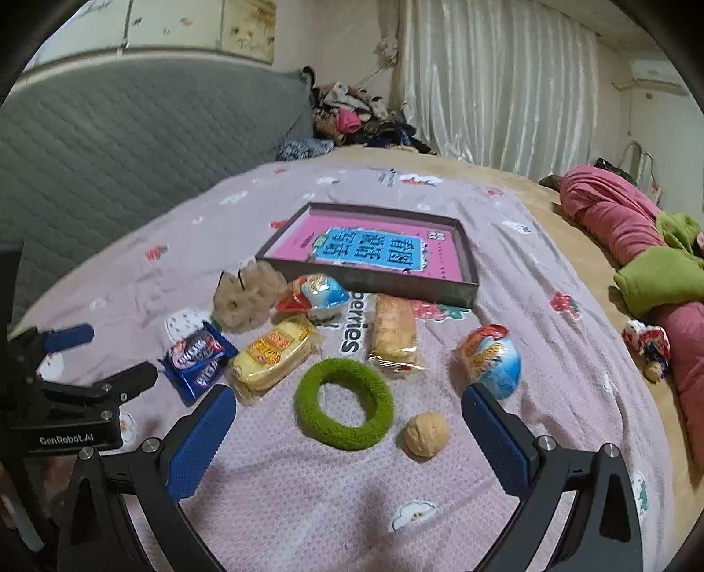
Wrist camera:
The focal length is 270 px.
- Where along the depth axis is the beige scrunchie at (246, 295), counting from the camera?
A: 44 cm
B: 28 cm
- B
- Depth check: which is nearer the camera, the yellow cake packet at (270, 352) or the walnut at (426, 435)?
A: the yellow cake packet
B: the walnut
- B
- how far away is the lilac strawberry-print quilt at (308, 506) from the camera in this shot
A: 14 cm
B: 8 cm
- A
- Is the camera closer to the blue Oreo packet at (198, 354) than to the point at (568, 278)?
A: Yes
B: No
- A
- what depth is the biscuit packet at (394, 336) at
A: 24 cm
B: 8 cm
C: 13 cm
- A
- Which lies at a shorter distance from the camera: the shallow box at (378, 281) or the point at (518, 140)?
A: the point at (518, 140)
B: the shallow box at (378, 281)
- B
